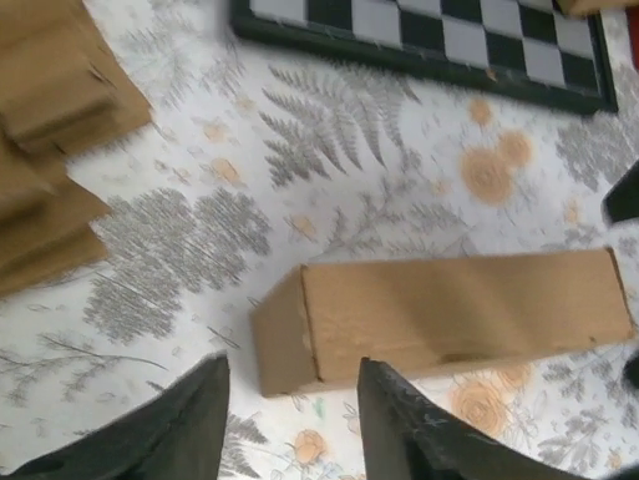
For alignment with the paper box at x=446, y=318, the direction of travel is right.
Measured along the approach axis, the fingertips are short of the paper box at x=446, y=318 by 6.9 cm.
